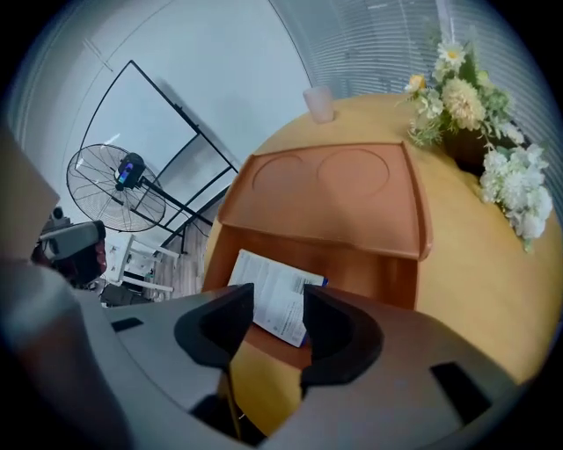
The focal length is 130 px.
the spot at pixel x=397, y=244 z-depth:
92 millimeters.
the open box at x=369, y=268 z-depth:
143 millimeters.
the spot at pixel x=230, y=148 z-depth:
1427 millimeters.
